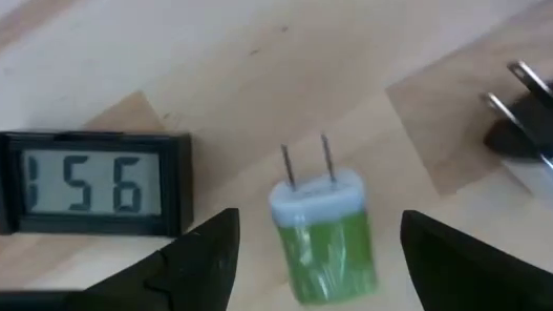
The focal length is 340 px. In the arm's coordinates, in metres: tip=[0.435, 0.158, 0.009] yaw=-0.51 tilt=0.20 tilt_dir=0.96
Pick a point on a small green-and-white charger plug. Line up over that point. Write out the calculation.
Small green-and-white charger plug: at (325, 240)
Spot straight below the gripper: (322, 223)
Error right in the image ≈ -0.001 m
Error up in the image ≈ 0.000 m
Image right, in the arm's axes = (cos(yaw), sin(yaw)) = (cos(-0.51), sin(-0.51)) = (0.873, -0.488)
Image up, in the arm's axes = (-sin(yaw), cos(yaw)) = (0.488, 0.873)
Move = error right * image right + error up * image up = -0.001 * (0.873, -0.488) + 0.000 * (0.488, 0.873) = (-0.001, 0.000) m
Goal = tip + move = (0.435, 0.158) + (-0.001, 0.000) = (0.434, 0.158) m
Distance to move = sqrt((-0.001)^2 + 0.000^2) = 0.001 m
Lined up before moving (within 0.02 m)? 0.001 < 0.02, so yes
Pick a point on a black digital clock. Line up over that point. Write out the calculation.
Black digital clock: at (87, 182)
Spot straight below the gripper: (322, 223)
Error right in the image ≈ -0.078 m
Error up in the image ≈ 0.012 m
Image right, in the arm's axes = (cos(yaw), sin(yaw)) = (cos(-0.51), sin(-0.51)) = (0.873, -0.488)
Image up, in the arm's axes = (-sin(yaw), cos(yaw)) = (0.488, 0.873)
Move = error right * image right + error up * image up = -0.078 * (0.873, -0.488) + 0.012 * (0.488, 0.873) = (-0.062, 0.049) m
Goal = tip + move = (0.435, 0.158) + (-0.062, 0.049) = (0.373, 0.207) m
Distance to move = sqrt((-0.062)^2 + 0.049^2) = 0.079 m
Lined up before moving (within 0.02 m)? 0.079 >= 0.02, so no
